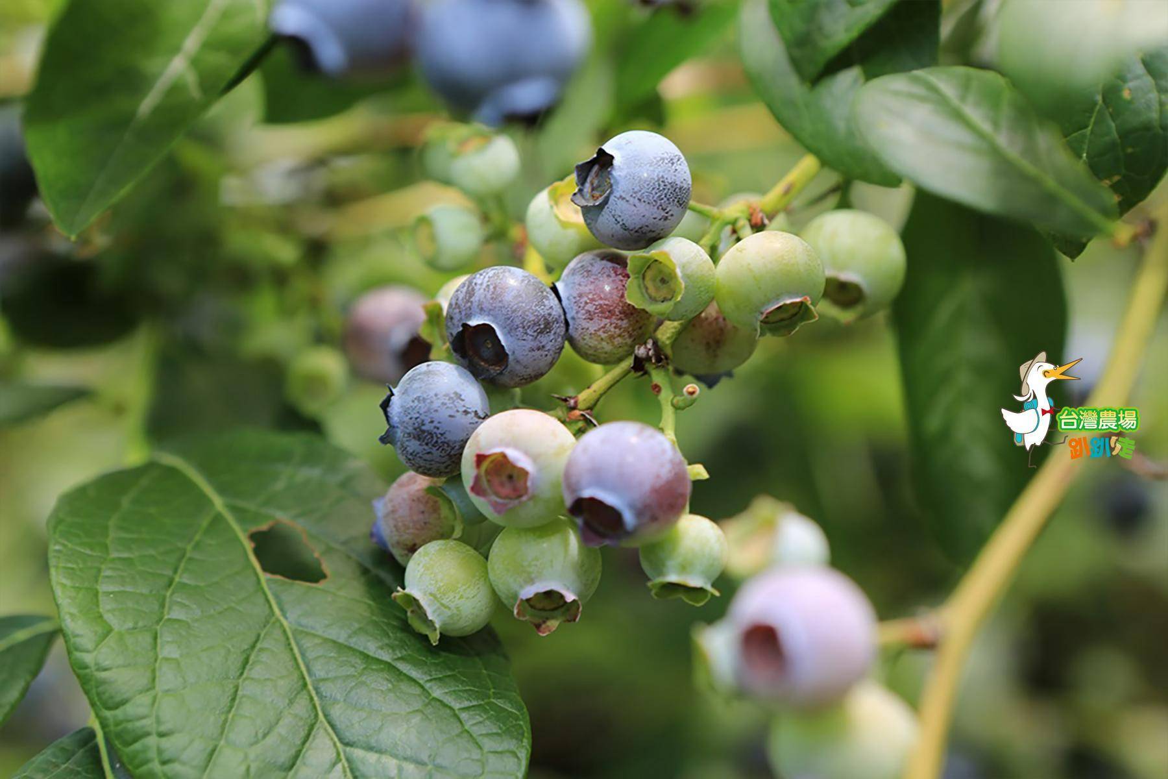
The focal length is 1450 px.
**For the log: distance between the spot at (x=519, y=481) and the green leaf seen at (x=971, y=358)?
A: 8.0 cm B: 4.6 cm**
A

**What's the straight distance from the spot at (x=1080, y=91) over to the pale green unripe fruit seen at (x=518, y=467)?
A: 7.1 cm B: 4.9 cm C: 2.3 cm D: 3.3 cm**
A

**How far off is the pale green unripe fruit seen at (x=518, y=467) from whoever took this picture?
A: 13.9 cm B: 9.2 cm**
A

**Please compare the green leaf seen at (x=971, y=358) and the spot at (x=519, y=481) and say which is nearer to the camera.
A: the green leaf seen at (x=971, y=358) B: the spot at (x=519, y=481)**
B

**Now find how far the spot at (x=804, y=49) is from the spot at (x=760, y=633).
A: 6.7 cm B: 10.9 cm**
A

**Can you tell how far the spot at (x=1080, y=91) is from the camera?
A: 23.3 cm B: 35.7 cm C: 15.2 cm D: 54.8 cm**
C

